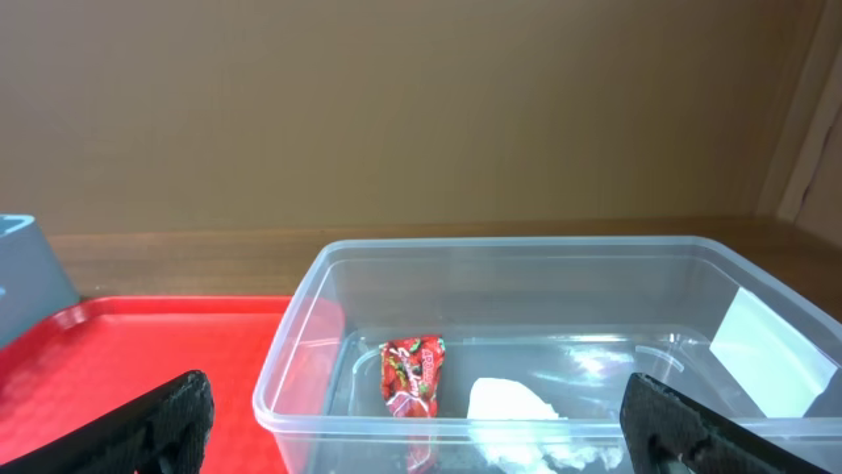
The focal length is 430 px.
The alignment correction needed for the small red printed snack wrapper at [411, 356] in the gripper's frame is 0.6 cm left and 16.6 cm down.
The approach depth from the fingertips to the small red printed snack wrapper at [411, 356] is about 20.9 cm.
